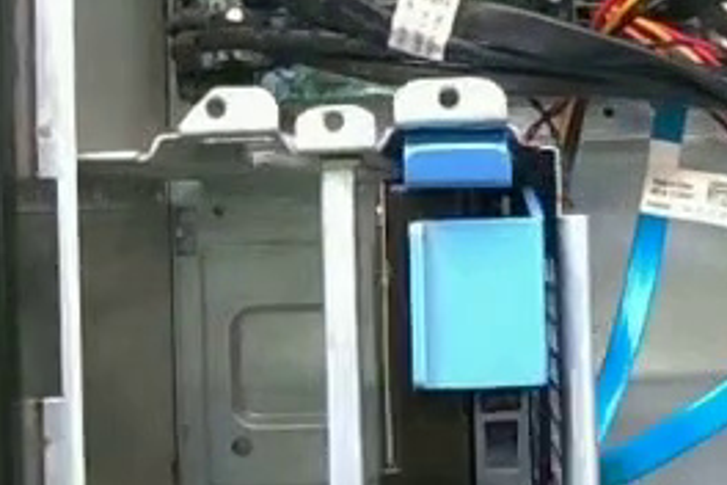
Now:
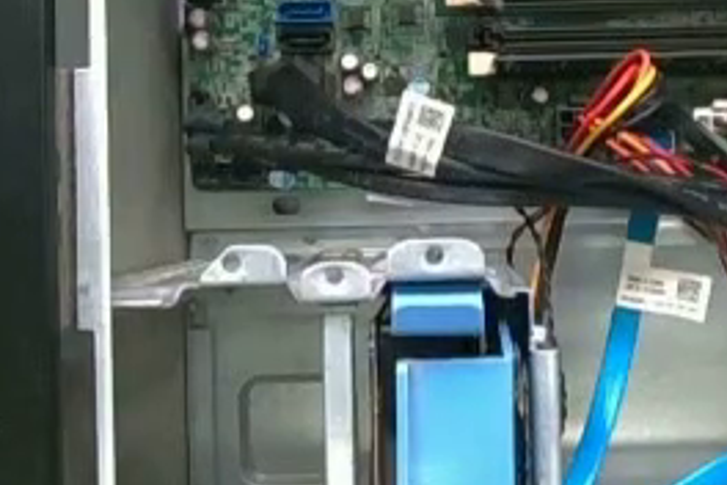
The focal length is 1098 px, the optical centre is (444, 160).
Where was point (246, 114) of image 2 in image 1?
[236, 16]
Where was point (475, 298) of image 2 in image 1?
[497, 146]
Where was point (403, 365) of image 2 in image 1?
[416, 226]
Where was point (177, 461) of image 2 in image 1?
[163, 395]
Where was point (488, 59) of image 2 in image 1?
out of view
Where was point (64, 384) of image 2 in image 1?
[22, 240]
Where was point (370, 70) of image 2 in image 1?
out of view
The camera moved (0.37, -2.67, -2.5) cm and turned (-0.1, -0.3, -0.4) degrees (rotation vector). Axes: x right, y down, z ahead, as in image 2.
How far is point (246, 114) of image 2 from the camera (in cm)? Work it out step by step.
In image 1: (236, 16)
Lens distortion: small
With the camera's turn undone = (236, 16) rotated by (0.1, 0.3, 0.4) degrees = (243, 13)
Shift in y = 13 - 114 = -101 px
Pixels from centre = 13 - 160 = -147 px
Depth = (focal length · move down - pixels from centre · move ahead) / shift = (1098 · (-2.67) - (-147) · (-2.5)) / (-101) = (-2931.66 - 367.5) / (-101) = -3299.16 / (-101) = 32.7 cm
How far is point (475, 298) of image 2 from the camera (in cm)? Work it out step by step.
In image 1: (497, 146)
Lens distortion: small
With the camera's turn undone = (497, 146) rotated by (0.1, 0.3, 0.4) degrees = (503, 144)
Shift in y = 144 - 298 = -154 px
Pixels from centre = 144 - 160 = -16 px
Depth = (focal length · move down - pixels from centre · move ahead) / shift = (1098 · (-2.67) - (-16) · (-2.5)) / (-154) = (-2931.66 - 40) / (-154) = -2971.66 / (-154) = 19.3 cm
